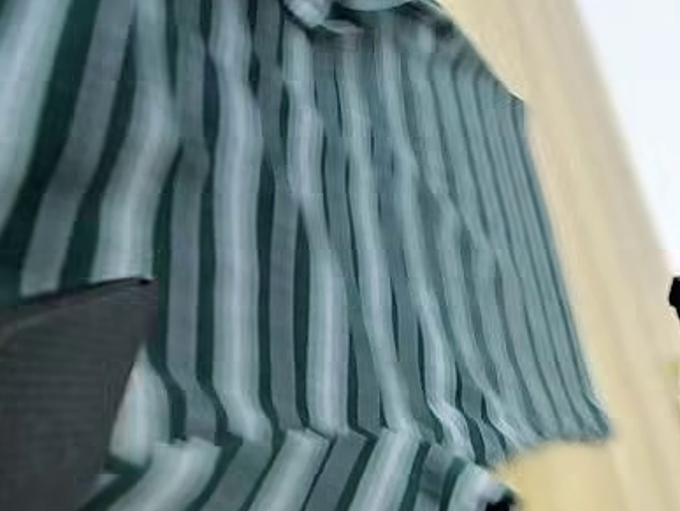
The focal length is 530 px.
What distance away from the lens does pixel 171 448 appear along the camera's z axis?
0.508ft

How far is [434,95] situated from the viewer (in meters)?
0.359

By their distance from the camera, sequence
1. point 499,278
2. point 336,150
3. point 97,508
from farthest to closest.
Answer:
point 499,278, point 336,150, point 97,508

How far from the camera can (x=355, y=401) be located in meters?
0.212

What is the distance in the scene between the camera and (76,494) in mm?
73

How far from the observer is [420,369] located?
0.253m

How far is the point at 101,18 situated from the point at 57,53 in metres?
0.022

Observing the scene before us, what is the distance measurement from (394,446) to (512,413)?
0.391 feet

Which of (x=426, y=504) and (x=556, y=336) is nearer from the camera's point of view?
(x=426, y=504)

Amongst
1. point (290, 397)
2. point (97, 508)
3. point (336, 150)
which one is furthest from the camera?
point (336, 150)

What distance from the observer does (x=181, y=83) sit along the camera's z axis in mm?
200

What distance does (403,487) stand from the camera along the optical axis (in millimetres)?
199

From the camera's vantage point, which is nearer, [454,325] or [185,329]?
[185,329]

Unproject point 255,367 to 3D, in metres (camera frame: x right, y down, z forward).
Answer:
(-0.029, 0.039, 0.187)

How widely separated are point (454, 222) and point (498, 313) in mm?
63

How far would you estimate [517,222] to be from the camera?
39.8 centimetres

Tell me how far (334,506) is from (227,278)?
0.087 m

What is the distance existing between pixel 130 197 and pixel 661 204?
0.757 m

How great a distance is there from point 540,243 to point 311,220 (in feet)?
0.830

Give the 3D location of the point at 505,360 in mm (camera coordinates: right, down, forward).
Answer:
(99, 63, 316)

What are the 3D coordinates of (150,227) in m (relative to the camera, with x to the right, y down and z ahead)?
(-0.061, -0.009, 0.174)

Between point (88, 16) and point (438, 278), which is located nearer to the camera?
point (88, 16)

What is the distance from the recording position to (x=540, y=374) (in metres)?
0.344
